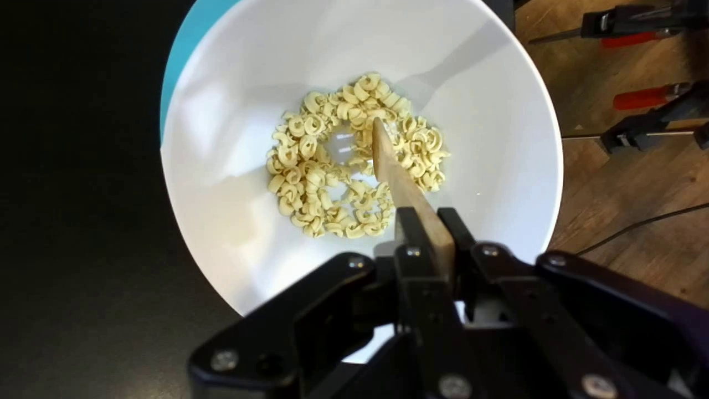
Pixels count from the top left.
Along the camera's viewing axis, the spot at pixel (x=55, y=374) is 47 cm out.
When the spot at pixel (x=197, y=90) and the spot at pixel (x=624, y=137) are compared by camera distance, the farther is the spot at pixel (x=624, y=137).
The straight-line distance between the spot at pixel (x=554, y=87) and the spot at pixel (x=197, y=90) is 123 cm.
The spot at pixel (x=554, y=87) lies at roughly 125 cm from the camera.
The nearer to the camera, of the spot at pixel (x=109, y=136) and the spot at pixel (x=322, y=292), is the spot at pixel (x=322, y=292).
